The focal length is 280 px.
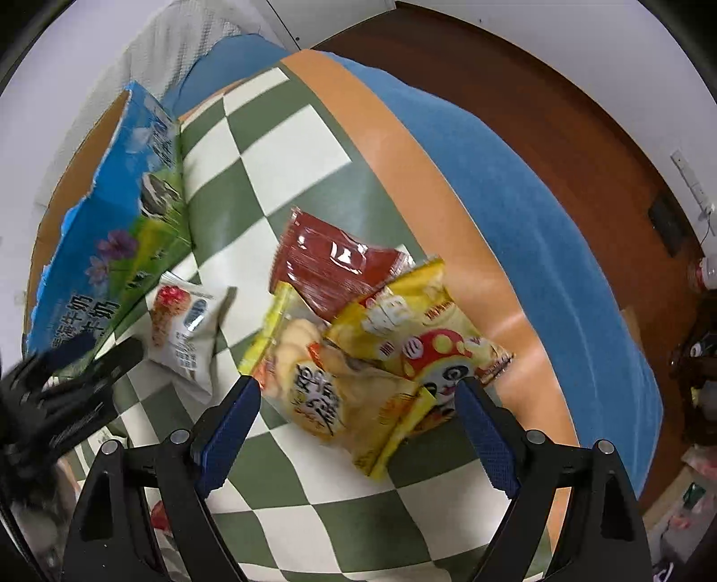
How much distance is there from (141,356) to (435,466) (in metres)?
0.28

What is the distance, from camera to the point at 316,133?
0.19 metres

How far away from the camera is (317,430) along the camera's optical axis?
169 mm

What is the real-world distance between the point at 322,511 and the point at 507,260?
0.23 meters

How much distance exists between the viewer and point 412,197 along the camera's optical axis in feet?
0.56

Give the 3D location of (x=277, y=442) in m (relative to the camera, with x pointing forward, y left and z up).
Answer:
(0.192, 0.064, -0.111)

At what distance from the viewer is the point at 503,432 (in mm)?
70

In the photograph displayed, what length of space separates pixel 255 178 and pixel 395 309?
0.16m

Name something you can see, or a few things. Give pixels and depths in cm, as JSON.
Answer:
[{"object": "checkered worktop", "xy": [287, 148], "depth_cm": 19.7}]

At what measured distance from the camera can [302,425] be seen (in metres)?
0.17

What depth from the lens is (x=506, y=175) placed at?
166mm

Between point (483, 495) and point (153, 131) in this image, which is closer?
point (483, 495)

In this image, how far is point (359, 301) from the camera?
16.2cm

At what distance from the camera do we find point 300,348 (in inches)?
6.85

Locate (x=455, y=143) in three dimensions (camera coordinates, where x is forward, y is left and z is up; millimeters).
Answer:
(174, -71, 117)

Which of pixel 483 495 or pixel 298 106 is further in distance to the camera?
pixel 298 106

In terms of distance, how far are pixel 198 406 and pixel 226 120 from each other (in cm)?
28.8

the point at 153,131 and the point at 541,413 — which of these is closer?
the point at 541,413
